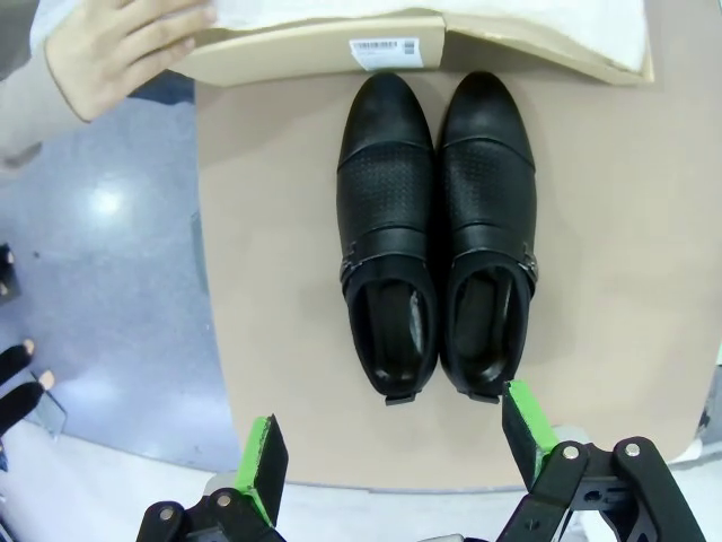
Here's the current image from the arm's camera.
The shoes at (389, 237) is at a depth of 29 cm.
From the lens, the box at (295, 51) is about 27 cm away.
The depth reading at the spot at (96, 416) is 176 cm.
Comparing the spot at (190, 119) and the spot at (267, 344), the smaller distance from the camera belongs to the spot at (267, 344).
